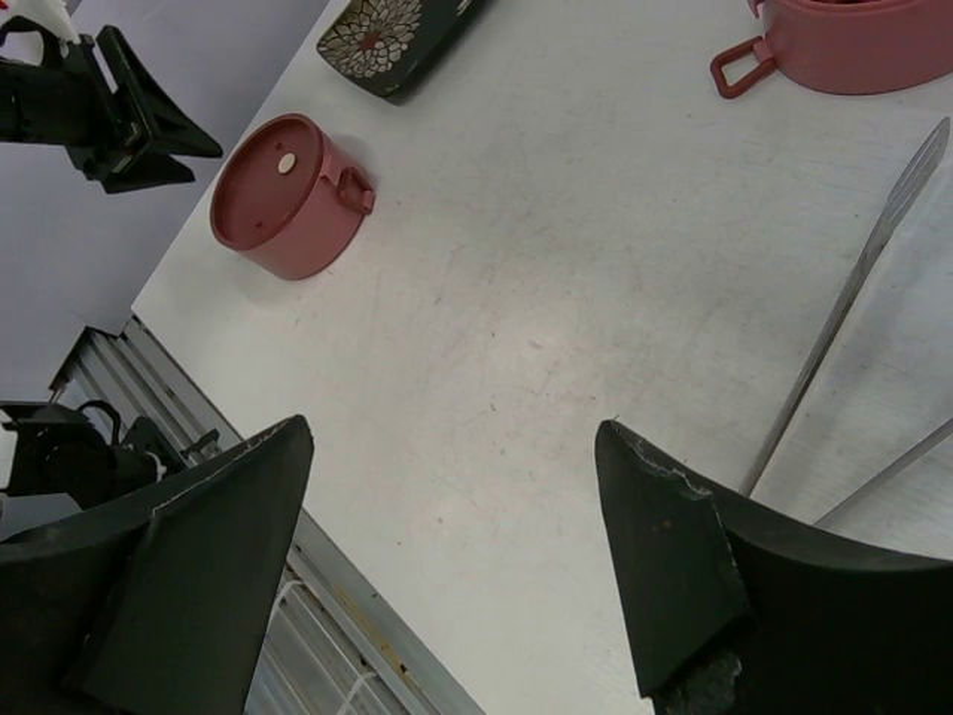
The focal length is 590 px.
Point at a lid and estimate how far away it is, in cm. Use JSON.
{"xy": [270, 178], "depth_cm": 55.9}
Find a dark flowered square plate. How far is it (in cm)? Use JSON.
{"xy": [384, 43], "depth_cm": 63.7}
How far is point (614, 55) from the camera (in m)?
0.47
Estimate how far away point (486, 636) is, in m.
0.36
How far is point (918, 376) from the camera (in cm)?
29.4
